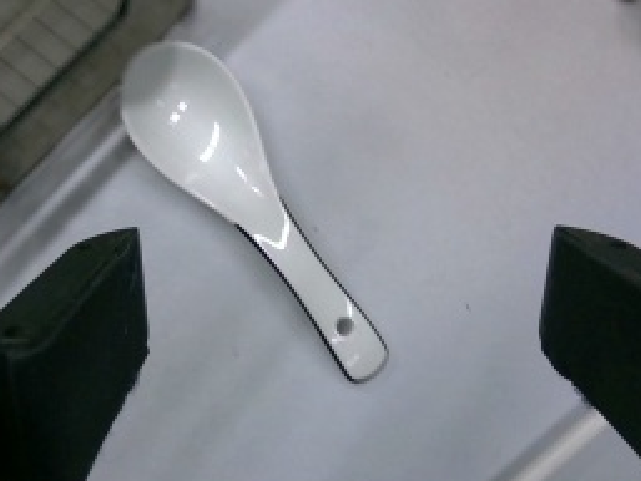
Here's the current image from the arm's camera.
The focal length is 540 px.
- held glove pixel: Held glove not visible.
- viewer distance to the surface at (x=347, y=225): 20 cm.
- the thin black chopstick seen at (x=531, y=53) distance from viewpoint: Thin black chopstick not visible.
- camera-to-white ceramic spoon seen at (x=250, y=200) distance: 19 cm.
